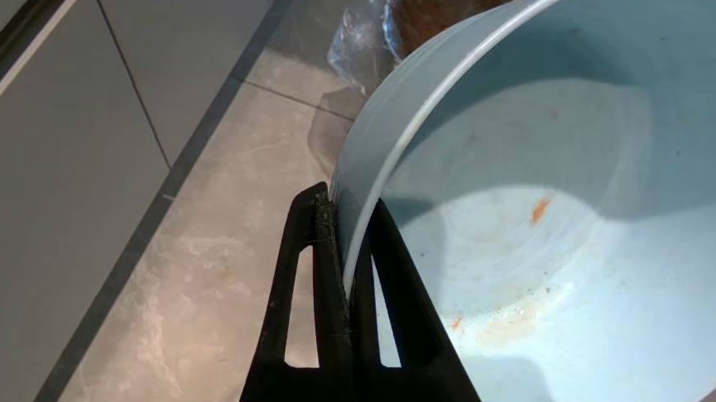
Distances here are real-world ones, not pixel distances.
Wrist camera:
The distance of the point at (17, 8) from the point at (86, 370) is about 48.9 centimetres.
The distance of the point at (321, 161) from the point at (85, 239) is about 39.7 centimetres.
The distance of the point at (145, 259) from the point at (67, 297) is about 20.0 centimetres.
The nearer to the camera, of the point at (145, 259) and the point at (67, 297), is the point at (67, 297).
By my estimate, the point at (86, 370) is 66.5 centimetres from the camera.
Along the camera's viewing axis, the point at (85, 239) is 54.5 centimetres out.
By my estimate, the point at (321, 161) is 85.1 centimetres from the camera.
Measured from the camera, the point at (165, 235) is 76.5 centimetres away.
